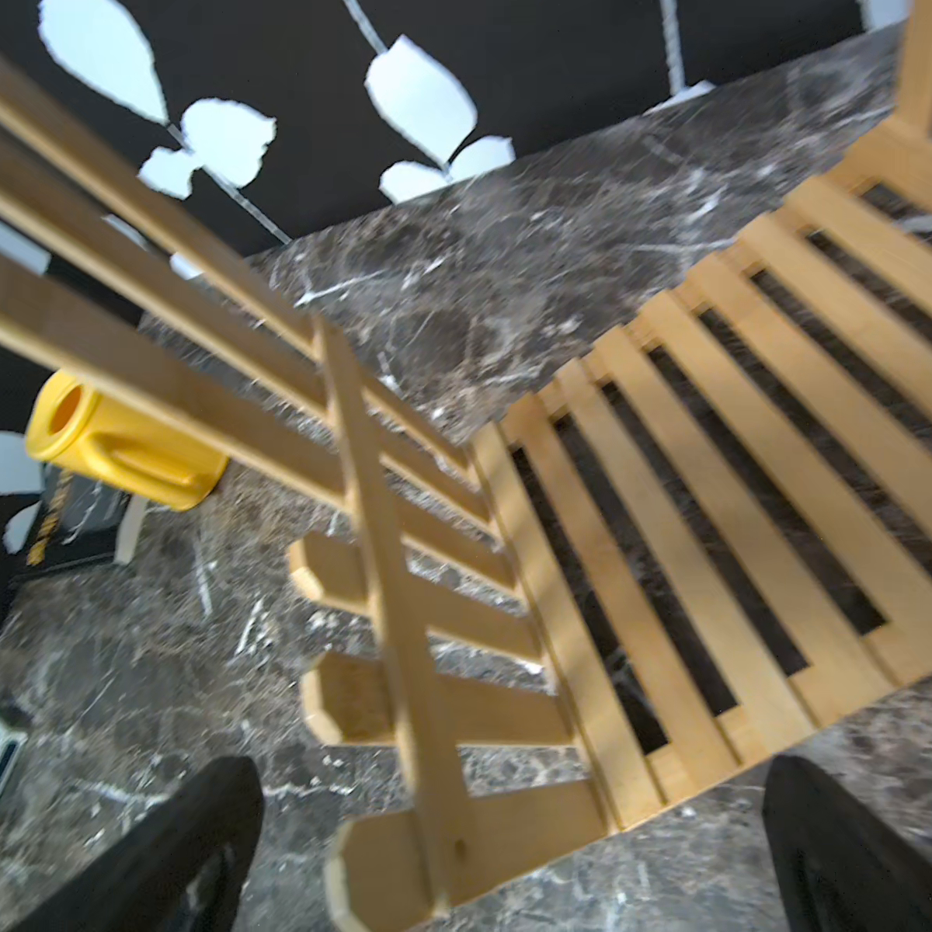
Robot, how far are your fingertips from the yellow can?
[a] 0.282 m
[b] 0.442 m
b
